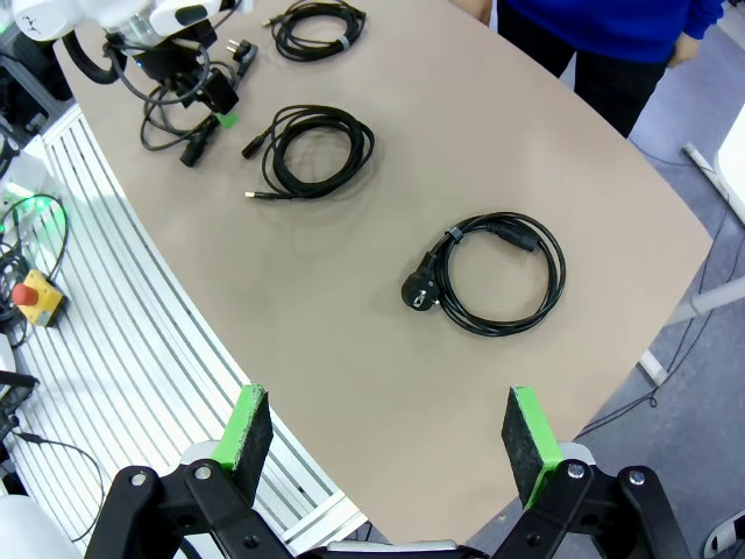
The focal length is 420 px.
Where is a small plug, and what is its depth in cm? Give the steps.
Location: (420, 290)
Edge pixels: (404, 281), (435, 281)
Span in pixels = 435 − 404 = 31 px
Real span ≈ 3.3 cm
Depth = focal length × real span / span in pixels = 420 × 3.3 / 31 = 44.7 cm
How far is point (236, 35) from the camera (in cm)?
58.8
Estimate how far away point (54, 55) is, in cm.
148.9
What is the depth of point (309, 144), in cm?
52.3
